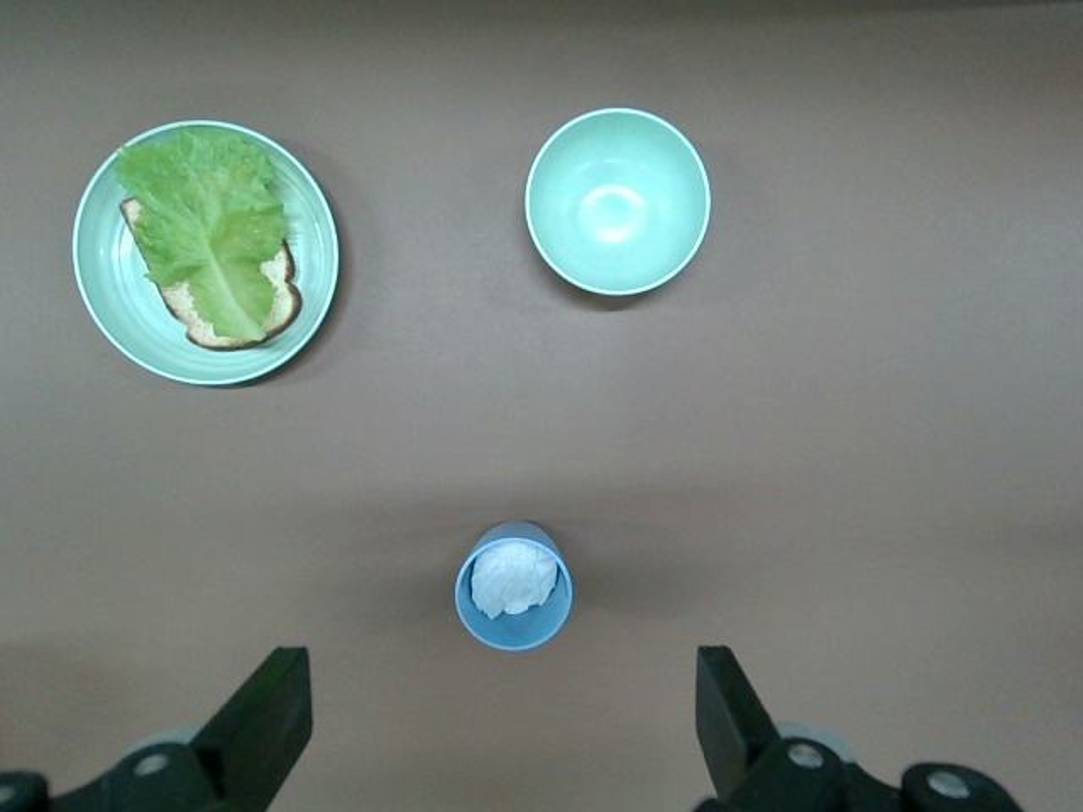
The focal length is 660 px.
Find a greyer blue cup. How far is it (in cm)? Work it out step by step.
Position in the image: (510, 633)
Opposite edges: (459, 614), (563, 562)
Apparent size = sqrt((563 - 459)**2 + (614 - 562)**2) = 116 px
Actual size ~ 8.8 cm
Distance from the camera = focal length * actual size / apparent size = 660 * 8.8 / 116 = 50.1 cm
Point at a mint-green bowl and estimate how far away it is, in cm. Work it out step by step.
Position in the image: (618, 190)
Opposite edges: (617, 109), (617, 295)
Apparent size = 295 - 109 = 186 px
Actual size ~ 13.4 cm
Distance from the camera = focal length * actual size / apparent size = 660 * 13.4 / 186 = 47.5 cm
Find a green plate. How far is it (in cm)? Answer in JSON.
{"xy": [126, 305], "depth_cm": 50.4}
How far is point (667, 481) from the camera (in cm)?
54.2
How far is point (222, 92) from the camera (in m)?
0.510
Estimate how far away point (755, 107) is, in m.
0.523
